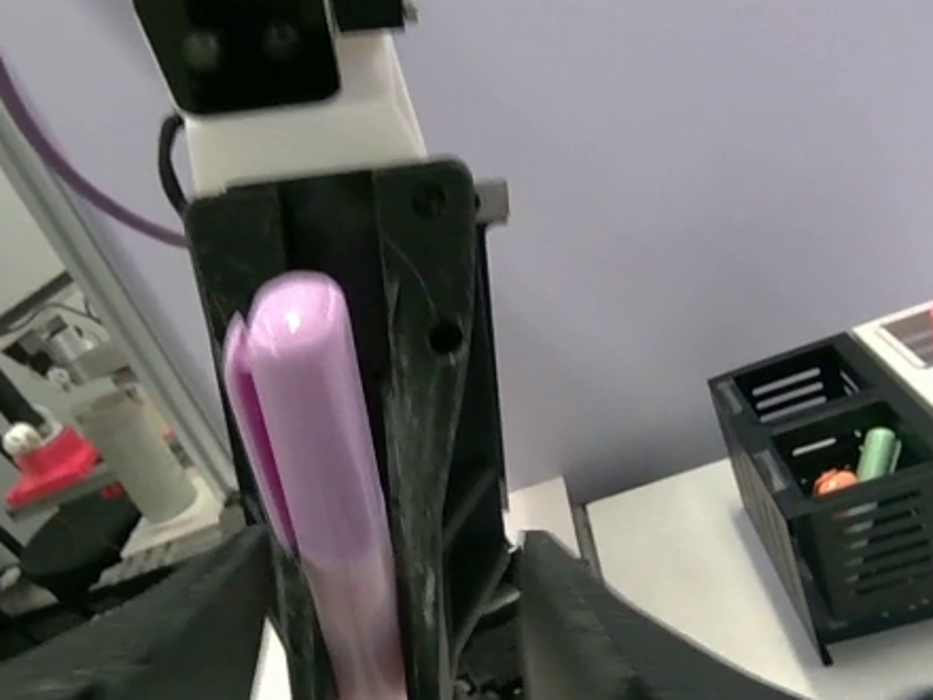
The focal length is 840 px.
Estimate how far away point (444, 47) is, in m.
0.653
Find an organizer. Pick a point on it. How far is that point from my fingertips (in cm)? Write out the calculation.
Where the fingertips would meet: at (390, 549), depth ≈ 14.9 cm
Organizer: at (893, 552), depth ≈ 51.1 cm
Ahead = object depth − fingertip depth = 51.1 − 14.9 = 36.2 cm
Right of the fingertips ≈ 29.7 cm
Down from the fingertips ≈ 4.9 cm
Total distance = √(ahead² + right² + down²) = √(36.2² + 29.7² + 4.9²) = 47.1 cm
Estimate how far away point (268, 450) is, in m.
0.130
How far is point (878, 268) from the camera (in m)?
0.732
